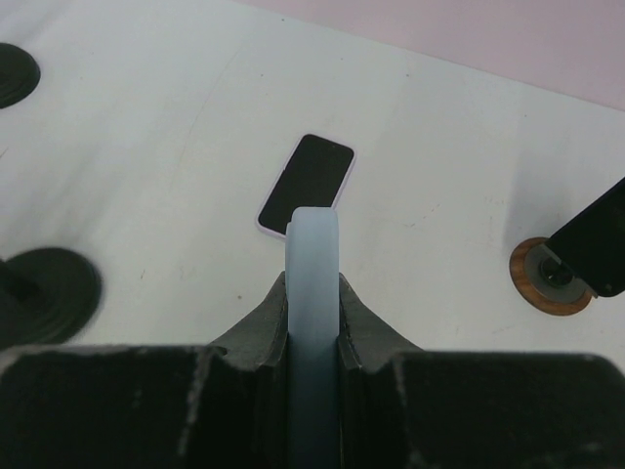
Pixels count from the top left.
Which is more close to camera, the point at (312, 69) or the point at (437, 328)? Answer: the point at (437, 328)
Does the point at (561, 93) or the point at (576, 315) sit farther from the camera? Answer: the point at (561, 93)
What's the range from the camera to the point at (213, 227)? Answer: approximately 42 centimetres
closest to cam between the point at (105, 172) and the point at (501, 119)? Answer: the point at (105, 172)
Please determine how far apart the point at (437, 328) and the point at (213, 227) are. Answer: approximately 26 centimetres
